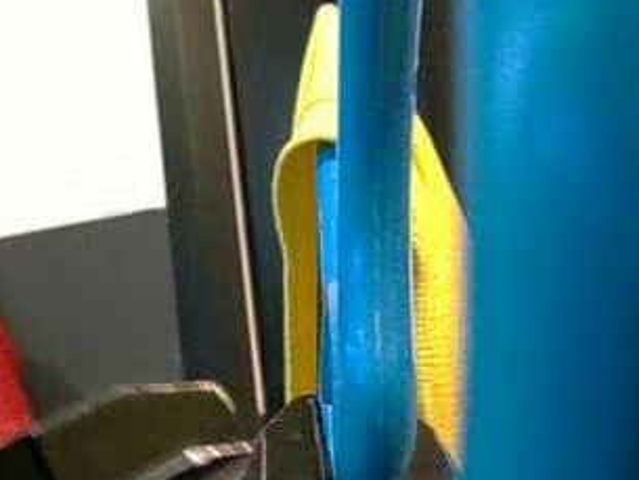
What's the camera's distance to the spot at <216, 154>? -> 88.5 cm.
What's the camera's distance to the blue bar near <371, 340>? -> 7.0 cm.
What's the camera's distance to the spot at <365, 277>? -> 7.1 cm.
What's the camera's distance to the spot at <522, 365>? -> 5.9 cm.
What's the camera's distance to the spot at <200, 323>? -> 87.0 cm.
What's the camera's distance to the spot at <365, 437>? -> 7.0 cm.
